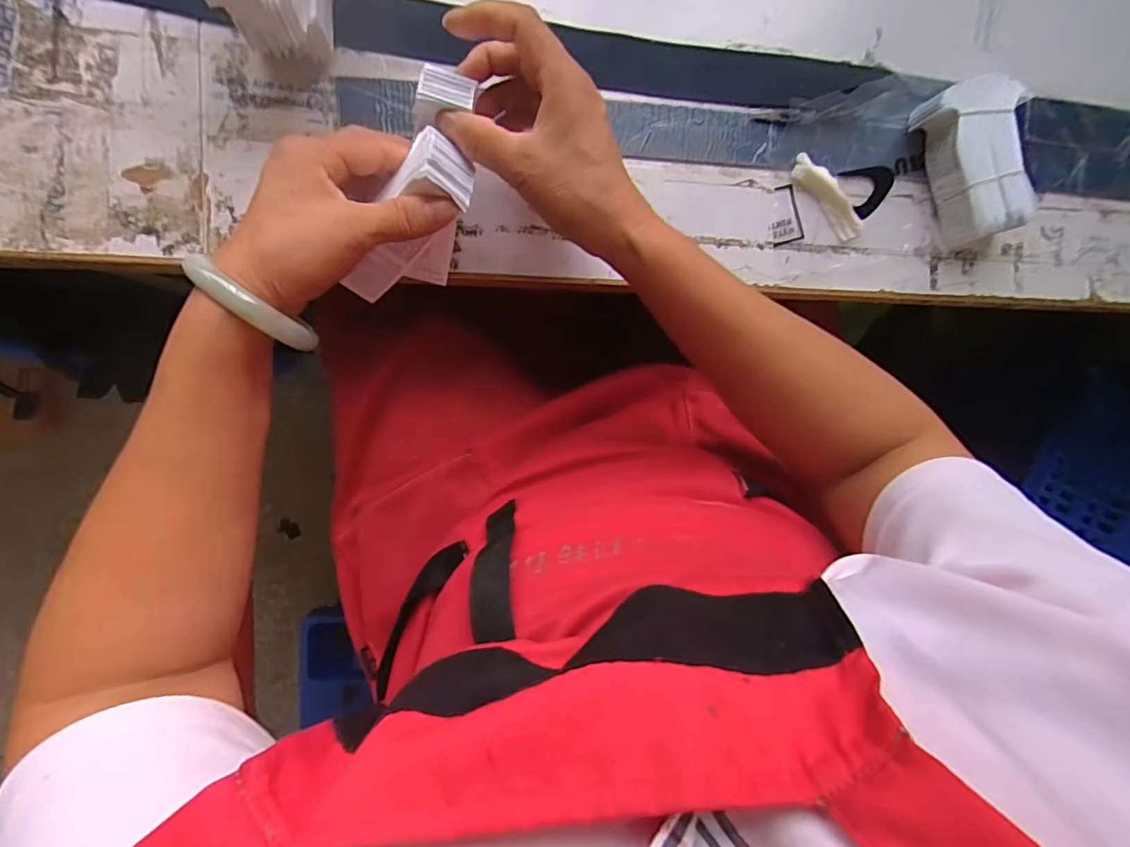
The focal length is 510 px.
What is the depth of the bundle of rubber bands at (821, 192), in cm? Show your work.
Edge pixels: (795, 158), (860, 234)
Actual size ≈ 7.6 cm
Size in pixels = √((860 − 795)² + (234 − 158)²) = 100 px
Depth = focal length × actual size ÷ size in pixels = 510 × 7.6 ÷ 100 = 38.8 cm
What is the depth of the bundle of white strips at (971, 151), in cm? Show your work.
Edge pixels: (961, 81), (1003, 232)
Actual size ≈ 12.0 cm
Size in pixels = √((1003 − 961)² + (232 − 81)²) = 157 px
Depth = focal length × actual size ÷ size in pixels = 510 × 12.0 ÷ 157 = 39.0 cm
